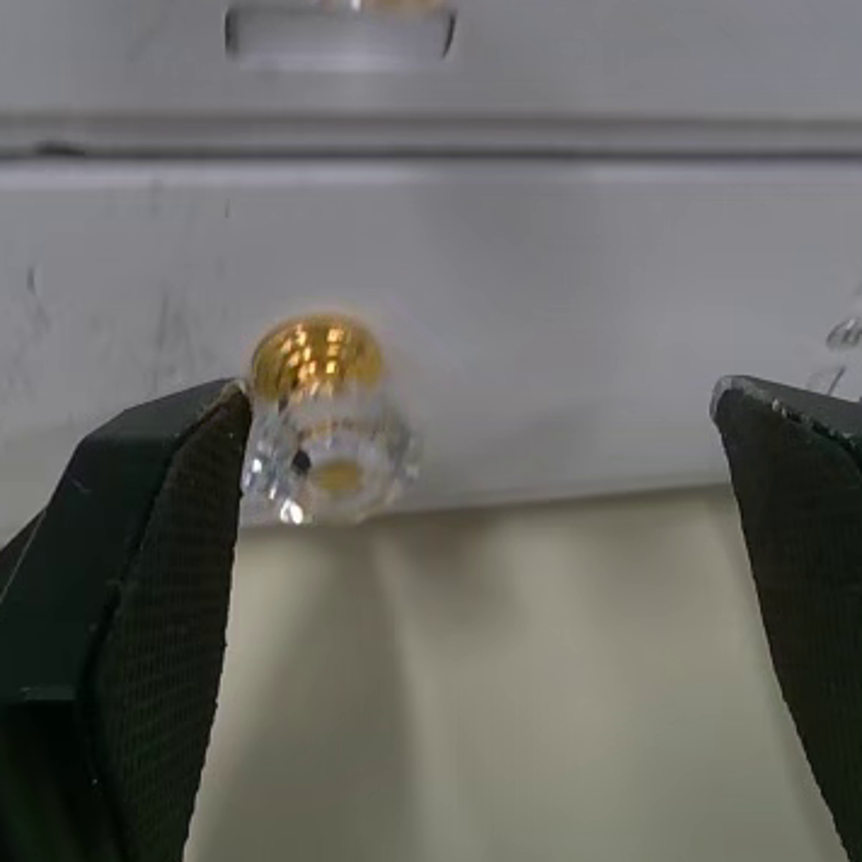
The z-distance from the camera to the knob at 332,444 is 4 inches.
